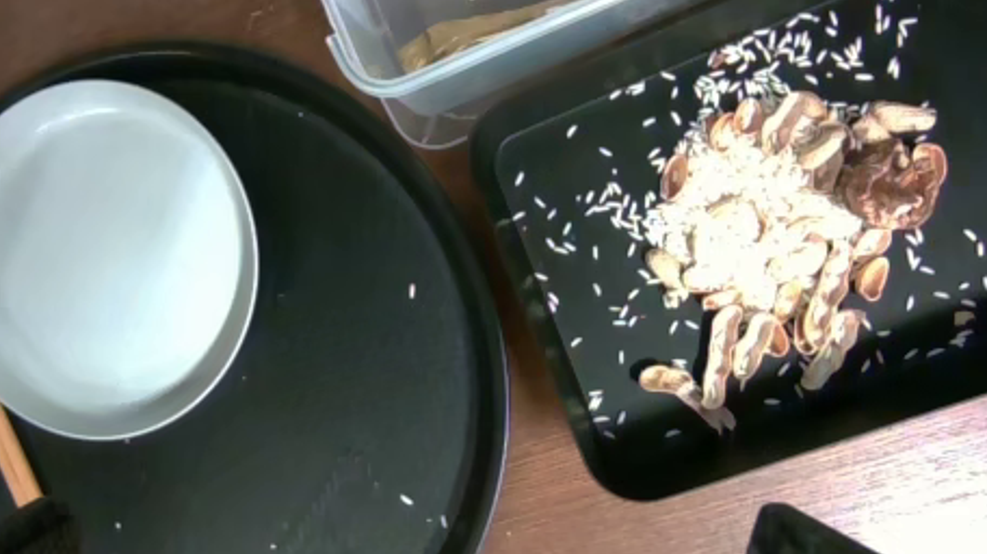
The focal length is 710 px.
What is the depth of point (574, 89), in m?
0.330
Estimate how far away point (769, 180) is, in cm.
31.9
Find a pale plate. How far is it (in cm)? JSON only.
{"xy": [96, 245], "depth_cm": 38.2}
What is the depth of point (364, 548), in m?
0.362
